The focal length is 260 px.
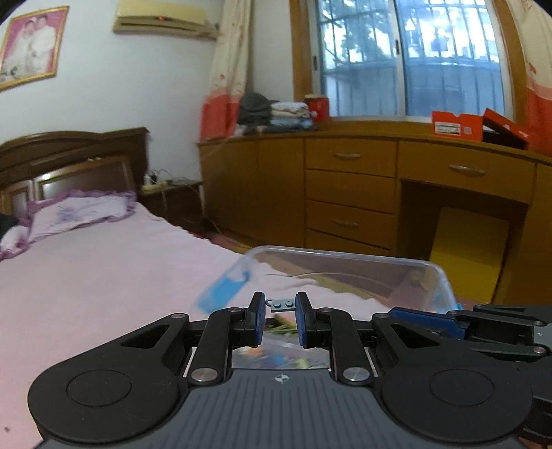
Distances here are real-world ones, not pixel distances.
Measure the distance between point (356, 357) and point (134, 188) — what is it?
1.865 meters

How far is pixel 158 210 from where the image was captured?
4.981ft

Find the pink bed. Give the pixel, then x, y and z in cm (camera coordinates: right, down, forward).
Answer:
(104, 276), at (-47.4, 10.8, 56.1)

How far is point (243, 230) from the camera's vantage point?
187.2cm

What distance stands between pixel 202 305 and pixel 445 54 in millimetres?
1727

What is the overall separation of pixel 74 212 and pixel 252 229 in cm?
120.7

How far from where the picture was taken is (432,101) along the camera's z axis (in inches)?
46.65

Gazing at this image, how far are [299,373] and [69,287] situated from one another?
2.360 feet

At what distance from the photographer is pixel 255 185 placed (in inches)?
64.28

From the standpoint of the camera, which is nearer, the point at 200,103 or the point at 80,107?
the point at 80,107

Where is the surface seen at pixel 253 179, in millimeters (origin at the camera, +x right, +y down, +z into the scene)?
(-190, -365, 1637)

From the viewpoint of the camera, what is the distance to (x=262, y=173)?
5.132ft

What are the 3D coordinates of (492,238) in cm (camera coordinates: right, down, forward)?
(106.4, 1.0, 98.7)

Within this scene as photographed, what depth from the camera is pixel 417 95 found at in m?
1.232

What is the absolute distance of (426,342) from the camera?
0.231 feet

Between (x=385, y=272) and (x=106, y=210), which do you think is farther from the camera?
(x=106, y=210)

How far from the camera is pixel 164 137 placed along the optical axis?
178.8 centimetres

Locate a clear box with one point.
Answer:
(345,273)

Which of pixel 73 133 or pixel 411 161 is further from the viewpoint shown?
pixel 73 133
